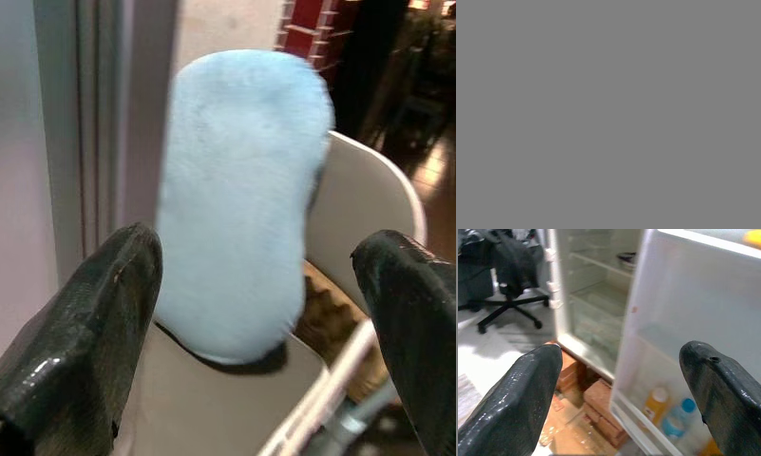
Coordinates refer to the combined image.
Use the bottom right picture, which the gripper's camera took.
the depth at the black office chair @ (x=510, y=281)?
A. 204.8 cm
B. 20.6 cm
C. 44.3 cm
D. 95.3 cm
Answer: D
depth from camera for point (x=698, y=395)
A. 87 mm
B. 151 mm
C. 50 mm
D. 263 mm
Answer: A
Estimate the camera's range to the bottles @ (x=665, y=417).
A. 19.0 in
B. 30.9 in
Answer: A
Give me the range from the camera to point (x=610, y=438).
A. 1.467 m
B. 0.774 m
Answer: B
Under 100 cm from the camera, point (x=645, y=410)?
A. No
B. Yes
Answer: B
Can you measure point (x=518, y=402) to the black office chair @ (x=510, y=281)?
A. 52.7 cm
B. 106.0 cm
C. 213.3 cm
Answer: B
